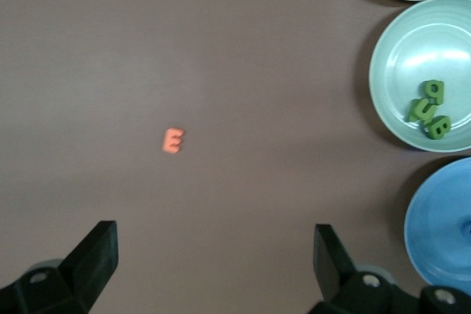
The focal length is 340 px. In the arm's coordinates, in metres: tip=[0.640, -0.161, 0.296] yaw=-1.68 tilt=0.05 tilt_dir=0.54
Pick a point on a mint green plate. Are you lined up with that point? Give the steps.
Mint green plate: pixel (452, 40)
Going straight down, the gripper lands at: (237, 148)
Error right in the image ≈ 0.287 m
Error up in the image ≈ 0.142 m
Image right, in the arm's axes = (cos(yaw), sin(yaw)) = (cos(-1.68), sin(-1.68)) = (-0.109, -0.994)
Image up, in the arm's axes = (-sin(yaw), cos(yaw)) = (0.994, -0.109)
Move = error right × image right + error up × image up = 0.287 × (-0.109, -0.994) + 0.142 × (0.994, -0.109) = (0.110, -0.301) m
Target = tip + move = (0.640, -0.161) + (0.110, -0.301) = (0.750, -0.462) m
Distance to move = √(0.110² + (-0.301)²) = 0.320 m
Lined up (within 0.02 m)? 0.320 ≥ 0.02, so no
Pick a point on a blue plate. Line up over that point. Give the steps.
Blue plate: pixel (457, 239)
Going straight down, the gripper lands at: (237, 148)
Error right in the image ≈ 0.302 m
Error up in the image ≈ -0.130 m
Image right, in the arm's axes = (cos(yaw), sin(yaw)) = (cos(-1.68), sin(-1.68)) = (-0.109, -0.994)
Image up, in the arm's axes = (-sin(yaw), cos(yaw)) = (0.994, -0.109)
Move = error right × image right + error up × image up = 0.302 × (-0.109, -0.994) + (-0.130) × (0.994, -0.109) = (-0.162, -0.286) m
Target = tip + move = (0.640, -0.161) + (-0.162, -0.286) = (0.478, -0.447) m
Distance to move = √((-0.162)² + (-0.286)²) = 0.329 m
Lined up already (within 0.02 m)? 0.329 ≥ 0.02, so no
